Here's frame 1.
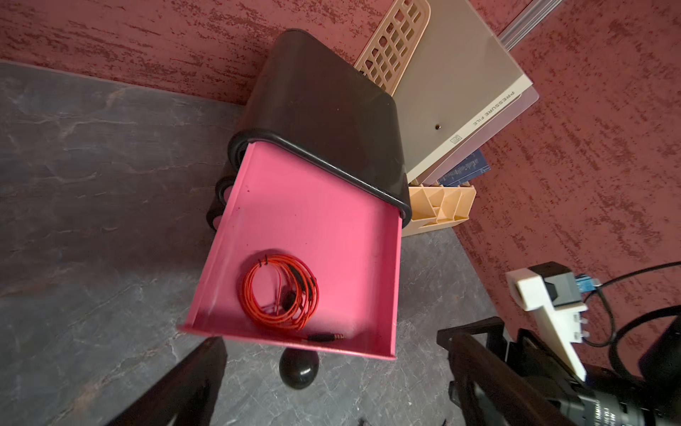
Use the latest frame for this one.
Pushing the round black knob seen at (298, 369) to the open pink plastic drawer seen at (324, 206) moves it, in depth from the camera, farther
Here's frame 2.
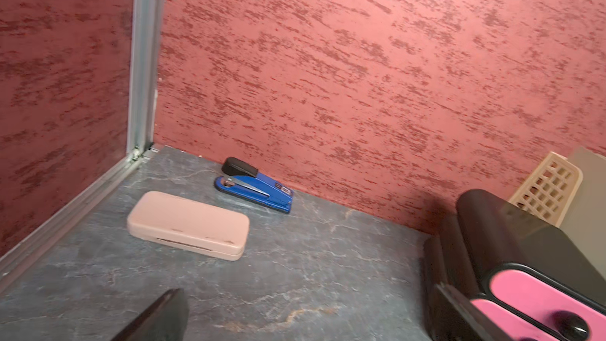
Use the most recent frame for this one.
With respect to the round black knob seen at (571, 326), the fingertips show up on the left side of the frame.
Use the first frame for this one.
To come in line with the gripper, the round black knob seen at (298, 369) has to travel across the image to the right.
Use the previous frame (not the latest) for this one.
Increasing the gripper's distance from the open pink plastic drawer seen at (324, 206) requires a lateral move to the right.
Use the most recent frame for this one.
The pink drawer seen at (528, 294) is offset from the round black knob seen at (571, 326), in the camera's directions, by 0.031 metres left, 0.023 metres up and 0.023 metres forward.
